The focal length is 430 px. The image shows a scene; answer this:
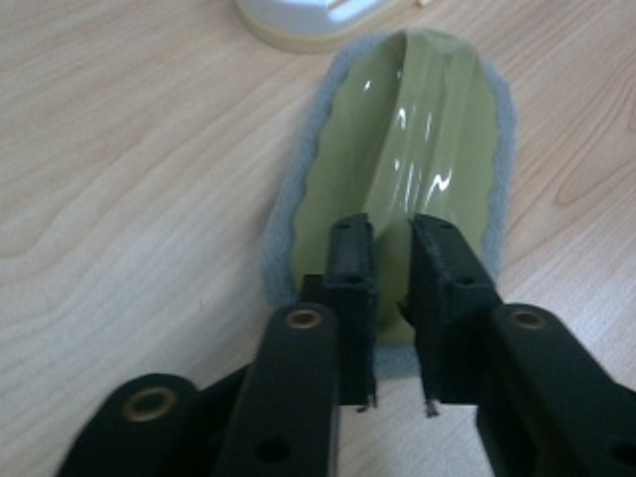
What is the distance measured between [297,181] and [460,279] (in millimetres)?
98

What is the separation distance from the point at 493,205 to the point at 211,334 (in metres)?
0.12

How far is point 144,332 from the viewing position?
0.15 m

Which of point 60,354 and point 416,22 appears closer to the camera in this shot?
point 60,354

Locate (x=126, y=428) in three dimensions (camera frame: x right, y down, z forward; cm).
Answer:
(-2.4, 2.4, 5.5)

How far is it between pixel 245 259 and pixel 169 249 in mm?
28

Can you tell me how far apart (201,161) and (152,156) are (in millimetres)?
20

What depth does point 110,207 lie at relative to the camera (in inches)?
6.64

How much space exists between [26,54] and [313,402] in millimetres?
209

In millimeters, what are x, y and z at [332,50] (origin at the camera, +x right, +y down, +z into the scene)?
(7, -86, 197)

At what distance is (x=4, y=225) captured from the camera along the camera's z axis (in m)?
0.17

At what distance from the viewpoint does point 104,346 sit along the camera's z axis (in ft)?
0.49

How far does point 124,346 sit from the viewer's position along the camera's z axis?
15.1 centimetres

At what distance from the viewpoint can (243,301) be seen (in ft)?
0.52

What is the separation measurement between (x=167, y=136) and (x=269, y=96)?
0.04 metres

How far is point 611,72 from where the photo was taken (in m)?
0.20

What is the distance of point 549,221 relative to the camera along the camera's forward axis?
170 mm

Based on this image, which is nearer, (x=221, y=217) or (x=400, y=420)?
(x=400, y=420)

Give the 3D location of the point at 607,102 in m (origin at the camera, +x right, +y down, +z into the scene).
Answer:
(0.136, -0.064, 0.192)

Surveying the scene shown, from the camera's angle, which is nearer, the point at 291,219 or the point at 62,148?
the point at 291,219

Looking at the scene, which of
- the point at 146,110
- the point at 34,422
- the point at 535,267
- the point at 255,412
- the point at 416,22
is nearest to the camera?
the point at 255,412

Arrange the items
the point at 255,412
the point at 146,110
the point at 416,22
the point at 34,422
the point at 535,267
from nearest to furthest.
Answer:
1. the point at 255,412
2. the point at 34,422
3. the point at 535,267
4. the point at 146,110
5. the point at 416,22

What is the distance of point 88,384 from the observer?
0.15m
